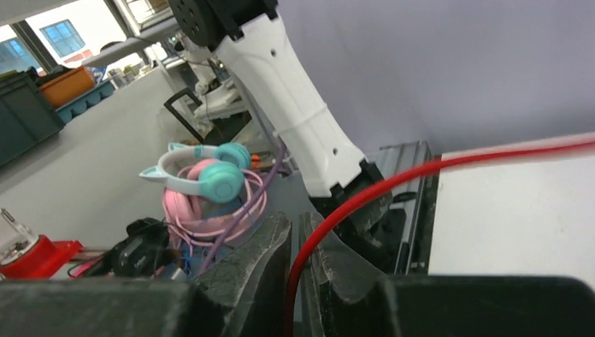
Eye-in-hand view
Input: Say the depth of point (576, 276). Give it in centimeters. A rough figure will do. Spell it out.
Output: thirty-seven centimetres
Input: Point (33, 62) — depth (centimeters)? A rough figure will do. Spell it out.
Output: two hundred forty centimetres
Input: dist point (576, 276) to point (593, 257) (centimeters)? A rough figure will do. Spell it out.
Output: three centimetres
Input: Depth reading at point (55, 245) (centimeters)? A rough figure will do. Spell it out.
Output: eighty-six centimetres
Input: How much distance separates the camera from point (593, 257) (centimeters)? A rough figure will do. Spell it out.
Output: thirty-eight centimetres
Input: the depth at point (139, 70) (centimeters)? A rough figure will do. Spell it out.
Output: two hundred seventy-seven centimetres
